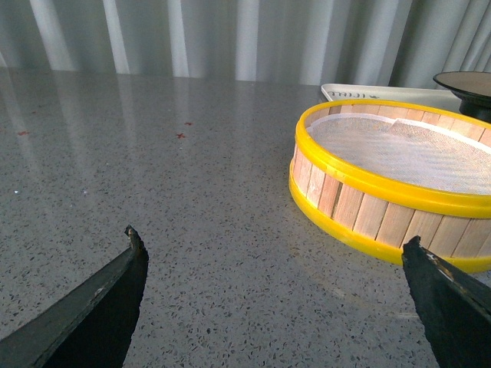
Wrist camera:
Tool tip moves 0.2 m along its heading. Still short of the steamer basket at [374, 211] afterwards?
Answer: no
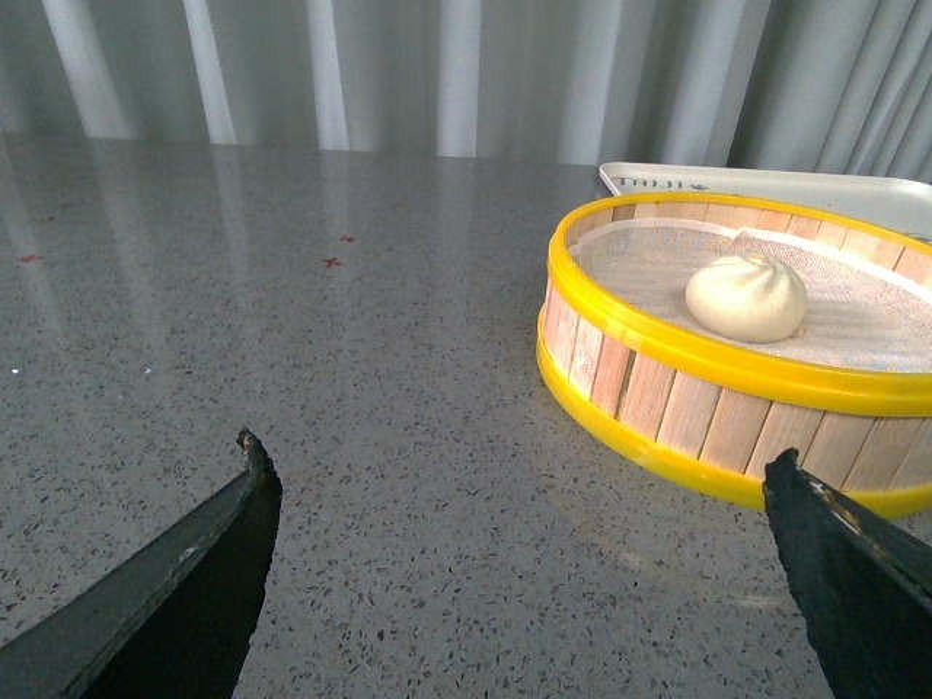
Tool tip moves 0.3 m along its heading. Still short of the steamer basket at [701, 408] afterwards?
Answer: no
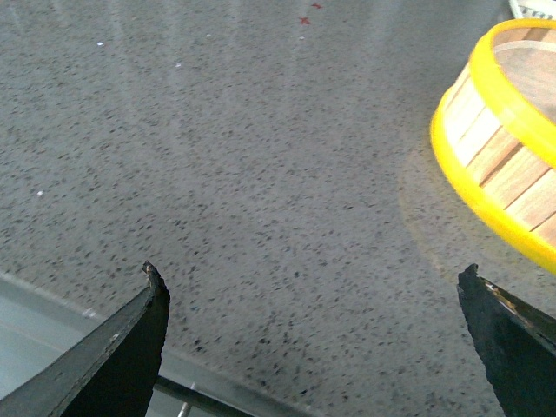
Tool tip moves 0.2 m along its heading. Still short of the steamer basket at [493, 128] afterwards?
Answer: no
